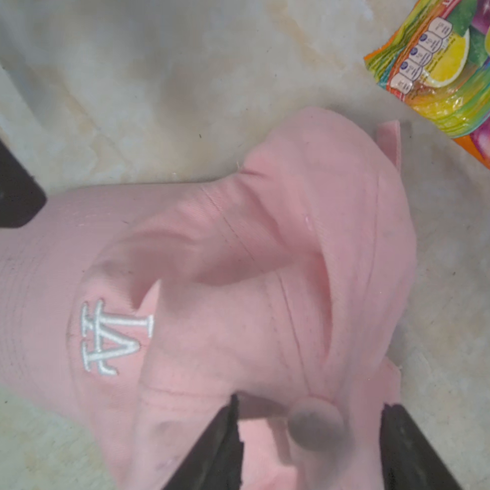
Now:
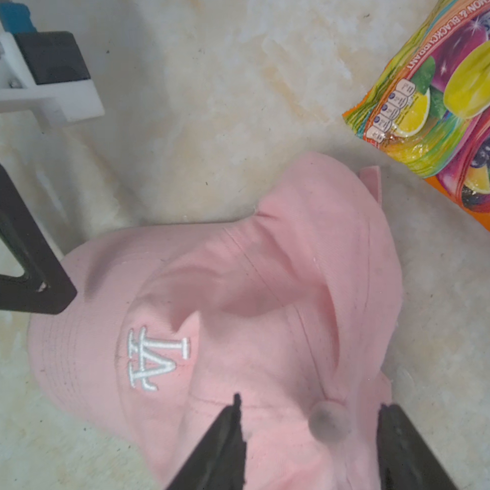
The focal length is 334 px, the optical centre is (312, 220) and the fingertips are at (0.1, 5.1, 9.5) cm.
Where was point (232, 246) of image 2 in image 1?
[209, 208]
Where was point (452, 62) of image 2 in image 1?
out of view
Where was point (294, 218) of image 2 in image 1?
[287, 178]
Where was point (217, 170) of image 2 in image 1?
[213, 120]
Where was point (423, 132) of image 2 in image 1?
[458, 82]
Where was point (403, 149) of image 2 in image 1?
[433, 102]
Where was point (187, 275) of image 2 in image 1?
[154, 240]
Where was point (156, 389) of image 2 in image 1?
[115, 374]
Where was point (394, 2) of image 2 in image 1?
out of view
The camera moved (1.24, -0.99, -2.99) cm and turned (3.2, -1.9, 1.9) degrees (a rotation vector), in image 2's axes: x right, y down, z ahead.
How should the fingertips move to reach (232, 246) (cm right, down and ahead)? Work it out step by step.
Same point in image 1: (209, 208)
Lens distortion: small, but non-square pixels can throw off triangulation
Estimated depth ≈ 18.4 cm
Right of the camera = (x - centre x) × depth / focal length = (232 - 312) × 18.4 / 334 = -4.4 cm
Down from the camera = (y - centre y) × depth / focal length = (246 - 220) × 18.4 / 334 = 1.4 cm
Offset = (right, down, depth) - fingertips = (-4.4, 1.4, 18.4) - (0.1, 5.1, 9.5) = (-4.5, -3.7, 8.9) cm
If I closed now, would that point be between the fingertips? no
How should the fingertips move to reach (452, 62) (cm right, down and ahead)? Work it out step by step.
Same point in image 1: out of view, so can't triangulate
Estimated depth ≈ 20.9 cm
Right of the camera ≈ 8.8 cm
Down from the camera ≈ -9.3 cm
Offset = (right, down, depth) - fingertips = (8.8, -9.3, 20.9) - (0.1, 5.1, 9.5) = (8.7, -14.4, 11.4) cm
If I closed now, would that point be between the fingertips? no
